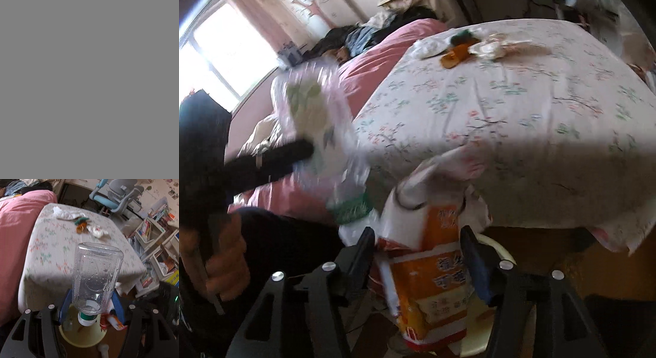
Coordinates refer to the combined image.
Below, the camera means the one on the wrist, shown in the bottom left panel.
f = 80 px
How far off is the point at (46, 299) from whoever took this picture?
about 235 mm

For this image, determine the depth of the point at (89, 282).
about 99 mm

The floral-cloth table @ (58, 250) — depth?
about 216 mm

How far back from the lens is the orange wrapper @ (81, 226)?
about 304 mm

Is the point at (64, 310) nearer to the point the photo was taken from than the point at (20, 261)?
yep

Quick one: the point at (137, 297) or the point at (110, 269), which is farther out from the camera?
the point at (137, 297)

